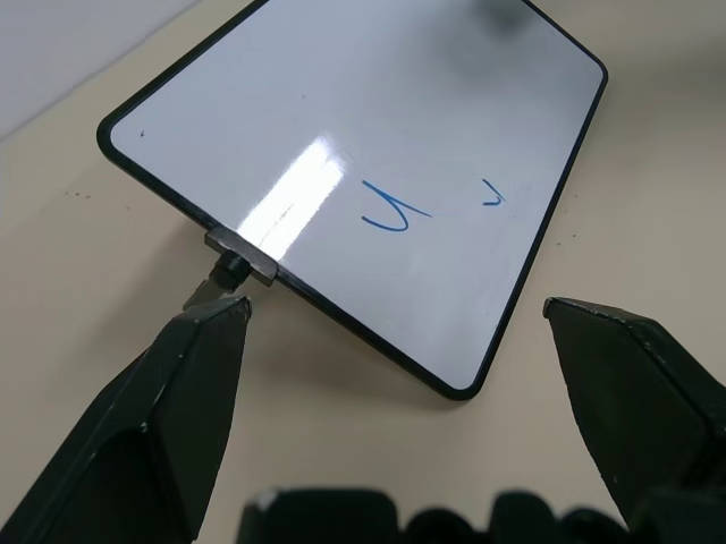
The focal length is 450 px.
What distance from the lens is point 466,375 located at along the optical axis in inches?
8.02

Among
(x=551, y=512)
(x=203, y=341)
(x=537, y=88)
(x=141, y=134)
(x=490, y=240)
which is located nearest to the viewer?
(x=551, y=512)

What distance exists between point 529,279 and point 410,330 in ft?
0.26

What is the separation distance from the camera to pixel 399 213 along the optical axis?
21.9cm

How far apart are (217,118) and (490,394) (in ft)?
0.58

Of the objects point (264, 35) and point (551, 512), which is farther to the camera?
point (264, 35)

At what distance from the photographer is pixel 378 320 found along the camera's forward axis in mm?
198

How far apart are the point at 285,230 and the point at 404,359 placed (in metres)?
0.08

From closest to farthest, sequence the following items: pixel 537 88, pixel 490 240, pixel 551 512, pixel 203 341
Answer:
1. pixel 551 512
2. pixel 203 341
3. pixel 490 240
4. pixel 537 88

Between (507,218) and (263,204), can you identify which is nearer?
(263,204)

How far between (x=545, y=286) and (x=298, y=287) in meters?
0.13

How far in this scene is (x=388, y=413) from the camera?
209mm

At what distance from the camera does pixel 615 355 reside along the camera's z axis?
0.254 ft

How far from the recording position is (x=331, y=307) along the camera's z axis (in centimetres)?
19.2

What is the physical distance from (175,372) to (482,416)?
0.16m

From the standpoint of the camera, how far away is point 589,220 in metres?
0.25

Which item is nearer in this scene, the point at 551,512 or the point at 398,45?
the point at 551,512

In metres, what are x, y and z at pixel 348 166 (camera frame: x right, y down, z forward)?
(-0.007, -0.053, 0.218)

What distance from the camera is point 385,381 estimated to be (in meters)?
0.22

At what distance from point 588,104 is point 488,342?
0.20 meters

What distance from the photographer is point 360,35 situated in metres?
0.25

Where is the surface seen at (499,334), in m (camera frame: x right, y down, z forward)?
(0.066, 0.029, 0.215)

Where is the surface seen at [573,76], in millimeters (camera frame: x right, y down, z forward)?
(148, -139, 311)
